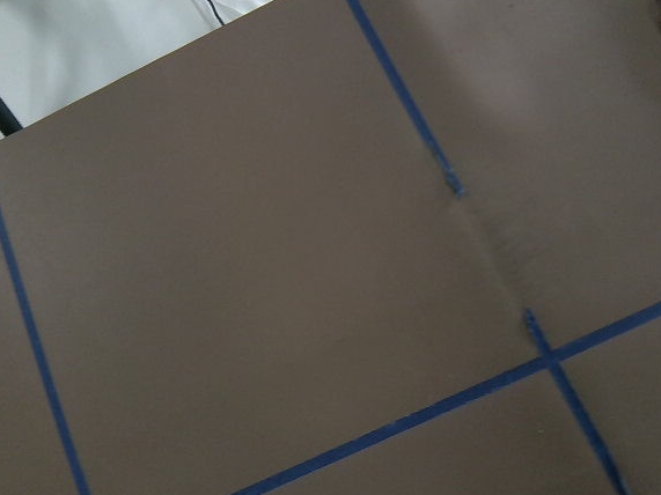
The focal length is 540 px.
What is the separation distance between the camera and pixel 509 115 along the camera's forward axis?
0.452 m

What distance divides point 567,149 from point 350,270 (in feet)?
0.669

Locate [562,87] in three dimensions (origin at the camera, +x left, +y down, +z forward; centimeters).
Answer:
(-19.3, -13.3, 44.6)

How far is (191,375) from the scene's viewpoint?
0.476 metres

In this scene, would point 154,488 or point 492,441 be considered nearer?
point 492,441

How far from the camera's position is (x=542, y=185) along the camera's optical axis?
436 millimetres

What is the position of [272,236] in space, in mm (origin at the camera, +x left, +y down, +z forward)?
(51, -10, 481)

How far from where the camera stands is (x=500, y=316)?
0.425m

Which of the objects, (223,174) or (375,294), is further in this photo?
(223,174)

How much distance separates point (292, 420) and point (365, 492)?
0.082 m

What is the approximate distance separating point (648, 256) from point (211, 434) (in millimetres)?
384

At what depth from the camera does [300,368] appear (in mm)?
456

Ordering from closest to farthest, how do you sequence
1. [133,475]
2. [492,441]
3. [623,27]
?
[492,441]
[623,27]
[133,475]

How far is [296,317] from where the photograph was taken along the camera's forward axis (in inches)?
18.25

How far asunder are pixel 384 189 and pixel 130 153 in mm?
253

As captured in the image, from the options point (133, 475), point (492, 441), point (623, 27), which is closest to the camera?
point (492, 441)

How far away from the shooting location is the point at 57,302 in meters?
0.518

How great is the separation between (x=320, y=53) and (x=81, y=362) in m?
0.361

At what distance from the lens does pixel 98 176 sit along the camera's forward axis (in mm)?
532

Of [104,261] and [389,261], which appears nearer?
[389,261]

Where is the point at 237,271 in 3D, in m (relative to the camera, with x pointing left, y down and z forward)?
(0.083, 0.021, 0.483)

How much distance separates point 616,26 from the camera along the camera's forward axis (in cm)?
44.4

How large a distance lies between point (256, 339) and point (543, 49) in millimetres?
349
